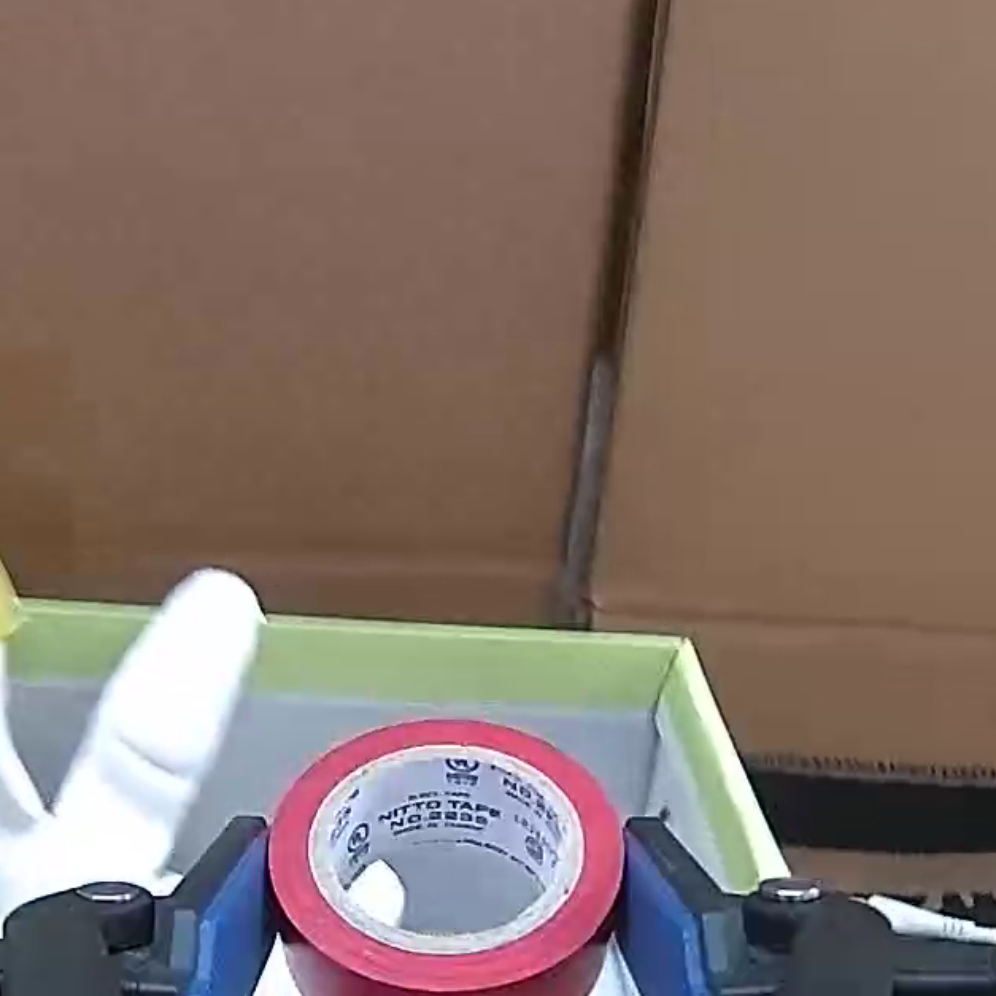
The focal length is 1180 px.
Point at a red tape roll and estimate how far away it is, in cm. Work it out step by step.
Pixel: (520, 961)
Edge pixels: (274, 891), (618, 891)
Size in the image = 618 - 274 = 344 px
Real size ≈ 3.6 cm
Depth = focal length * real size / size in the image = 1180 * 3.6 / 344 = 12.3 cm
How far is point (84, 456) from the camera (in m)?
0.27
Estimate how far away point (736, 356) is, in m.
0.28
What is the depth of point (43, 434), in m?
0.27
